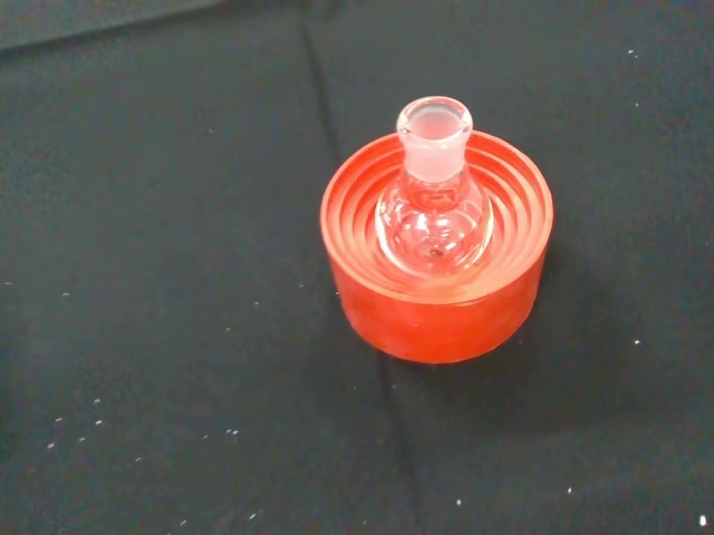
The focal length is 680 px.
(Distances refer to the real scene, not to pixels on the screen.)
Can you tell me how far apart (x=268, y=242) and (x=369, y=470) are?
0.128 meters

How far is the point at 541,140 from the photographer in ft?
1.199

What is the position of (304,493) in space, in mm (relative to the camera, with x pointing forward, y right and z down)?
(270, -22, 89)

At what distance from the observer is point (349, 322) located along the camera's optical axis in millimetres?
312

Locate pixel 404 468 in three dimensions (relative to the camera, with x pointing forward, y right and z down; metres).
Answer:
(0.272, 0.018, 0.080)

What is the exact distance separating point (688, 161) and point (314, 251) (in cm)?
19.5

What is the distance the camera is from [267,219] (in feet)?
1.156

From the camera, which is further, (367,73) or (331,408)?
(367,73)

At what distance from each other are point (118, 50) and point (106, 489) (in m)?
0.289

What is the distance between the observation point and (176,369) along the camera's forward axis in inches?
12.08

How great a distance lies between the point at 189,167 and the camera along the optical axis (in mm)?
378

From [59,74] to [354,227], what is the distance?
0.258 meters

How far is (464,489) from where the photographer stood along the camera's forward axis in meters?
0.265

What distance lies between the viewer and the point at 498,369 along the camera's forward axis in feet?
0.959

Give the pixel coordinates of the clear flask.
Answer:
[434,211]

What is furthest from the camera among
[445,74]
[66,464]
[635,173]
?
[445,74]

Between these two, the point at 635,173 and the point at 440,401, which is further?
the point at 635,173

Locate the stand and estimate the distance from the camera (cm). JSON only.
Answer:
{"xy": [437, 330], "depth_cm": 27.2}

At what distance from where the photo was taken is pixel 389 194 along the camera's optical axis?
0.282 meters
